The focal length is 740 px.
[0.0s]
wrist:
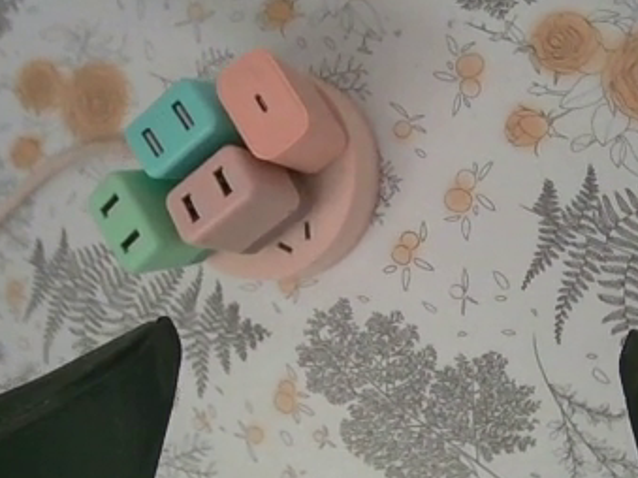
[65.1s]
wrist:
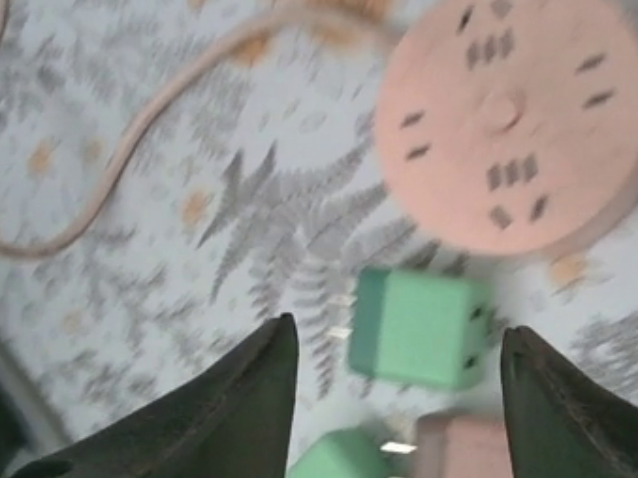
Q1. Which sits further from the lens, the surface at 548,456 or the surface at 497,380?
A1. The surface at 497,380.

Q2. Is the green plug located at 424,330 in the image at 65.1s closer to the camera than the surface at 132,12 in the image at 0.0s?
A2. Yes.

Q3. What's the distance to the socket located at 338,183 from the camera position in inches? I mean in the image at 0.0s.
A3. Approximately 12.9 inches.

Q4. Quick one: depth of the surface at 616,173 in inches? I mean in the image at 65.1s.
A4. Approximately 8.9 inches.

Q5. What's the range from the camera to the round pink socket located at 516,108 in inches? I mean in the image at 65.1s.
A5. Approximately 9.7 inches.

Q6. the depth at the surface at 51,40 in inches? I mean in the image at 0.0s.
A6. Approximately 17.3 inches.

